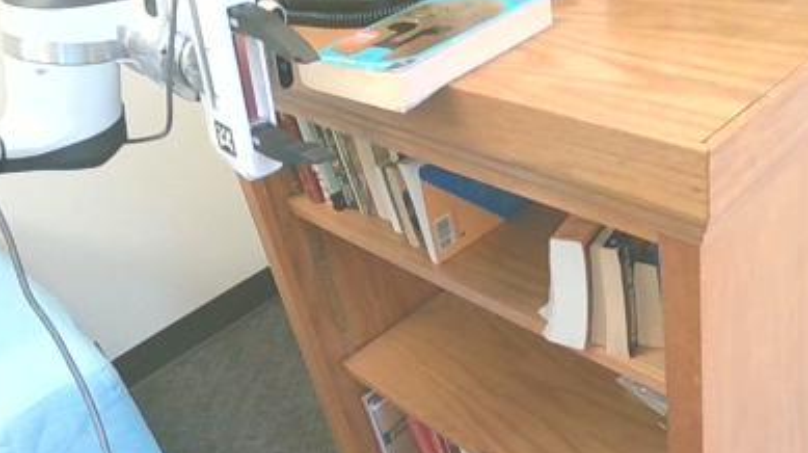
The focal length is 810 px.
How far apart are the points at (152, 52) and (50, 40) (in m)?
0.081
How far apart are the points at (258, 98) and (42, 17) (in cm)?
18.8
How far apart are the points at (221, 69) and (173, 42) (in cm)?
6.1
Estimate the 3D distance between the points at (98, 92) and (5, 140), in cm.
8.8
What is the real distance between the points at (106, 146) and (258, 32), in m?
0.231
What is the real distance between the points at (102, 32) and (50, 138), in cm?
10.6
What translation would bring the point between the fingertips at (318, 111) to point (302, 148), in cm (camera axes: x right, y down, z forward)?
-2.1, 2.7, 3.2
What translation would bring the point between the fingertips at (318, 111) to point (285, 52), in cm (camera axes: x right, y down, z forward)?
-2.0, -4.1, -2.3
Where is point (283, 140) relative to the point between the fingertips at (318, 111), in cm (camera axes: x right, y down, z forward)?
-4.0, 1.8, 4.5
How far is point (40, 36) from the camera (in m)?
0.700
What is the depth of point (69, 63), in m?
0.715
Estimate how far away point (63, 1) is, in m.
0.699
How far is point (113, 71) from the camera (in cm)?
75.2
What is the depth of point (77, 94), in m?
0.730
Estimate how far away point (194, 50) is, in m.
0.722
